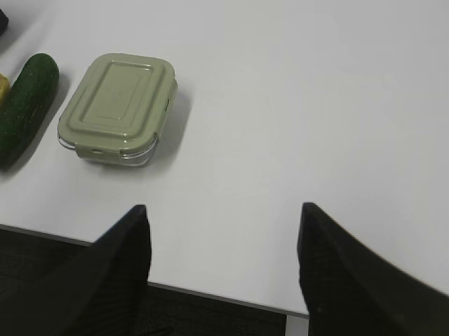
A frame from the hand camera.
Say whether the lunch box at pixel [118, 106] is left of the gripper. yes
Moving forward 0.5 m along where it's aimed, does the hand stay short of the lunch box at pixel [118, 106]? no
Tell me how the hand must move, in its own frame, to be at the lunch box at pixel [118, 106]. left 0.107 m; down 0.033 m; forward 0.263 m
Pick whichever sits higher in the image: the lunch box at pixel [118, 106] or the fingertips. the lunch box at pixel [118, 106]
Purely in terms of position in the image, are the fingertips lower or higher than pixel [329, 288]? higher
